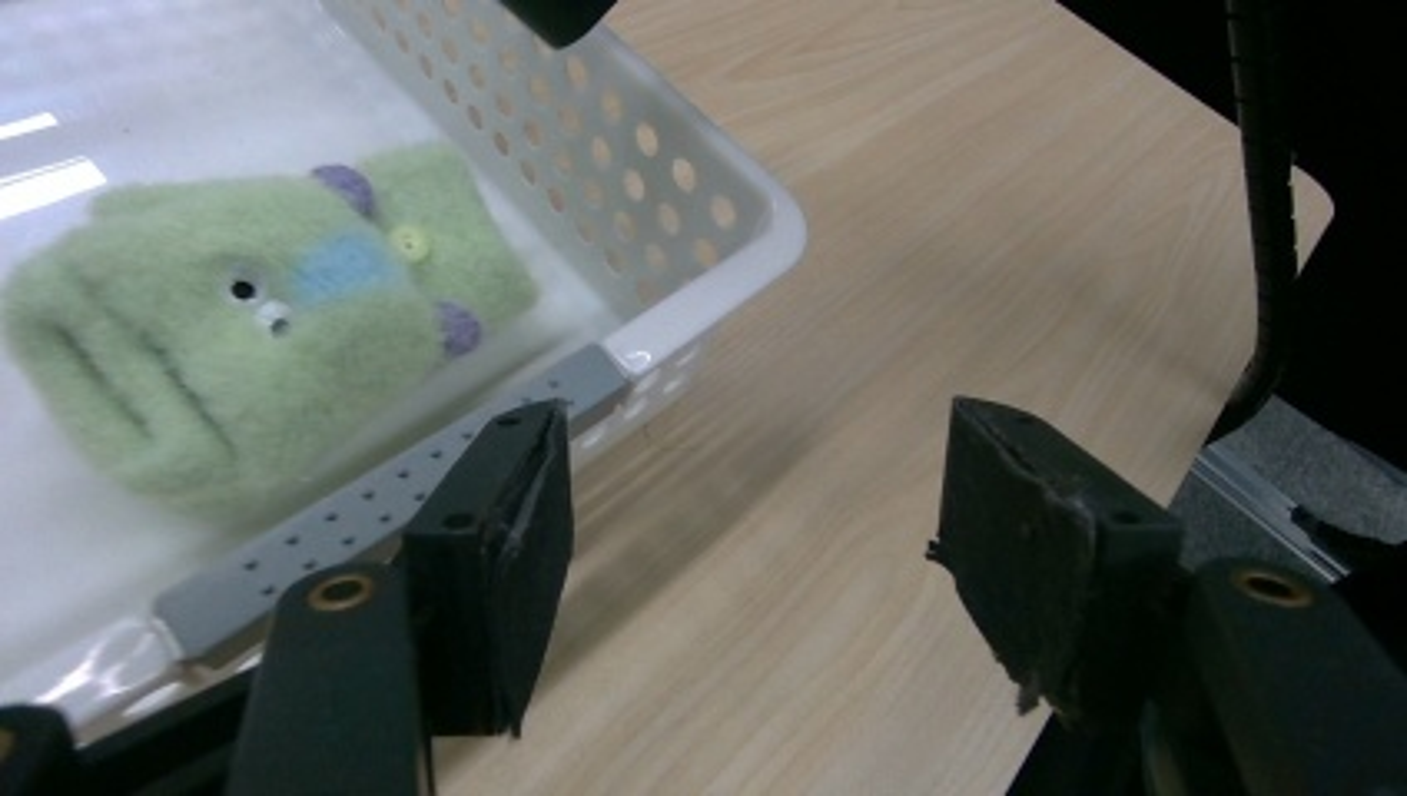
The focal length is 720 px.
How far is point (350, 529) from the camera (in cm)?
10.8
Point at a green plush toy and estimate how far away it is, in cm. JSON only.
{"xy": [250, 306], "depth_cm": 16.0}
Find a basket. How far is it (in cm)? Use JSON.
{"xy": [622, 187], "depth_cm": 20.9}
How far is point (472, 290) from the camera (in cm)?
19.9
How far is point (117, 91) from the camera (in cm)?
24.3
